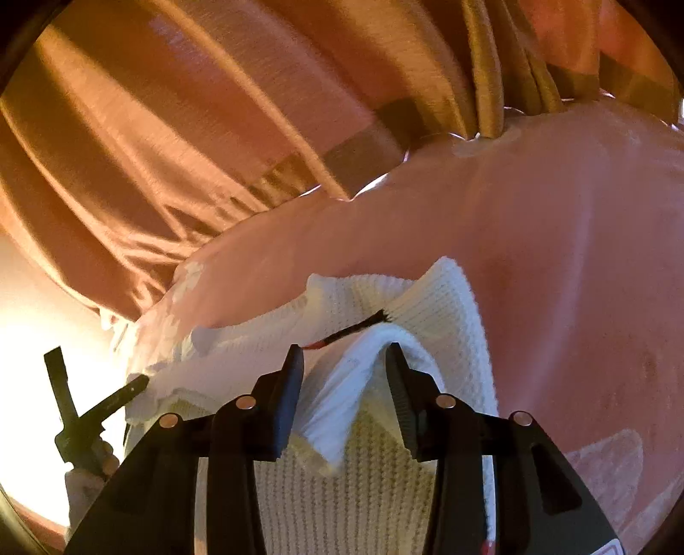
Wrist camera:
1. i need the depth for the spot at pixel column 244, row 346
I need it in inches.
Estimated at 10.2in.
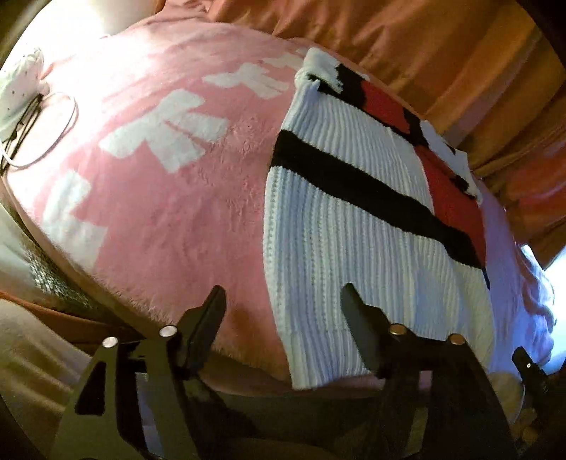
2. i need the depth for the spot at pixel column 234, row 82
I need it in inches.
Estimated at 9.0in.
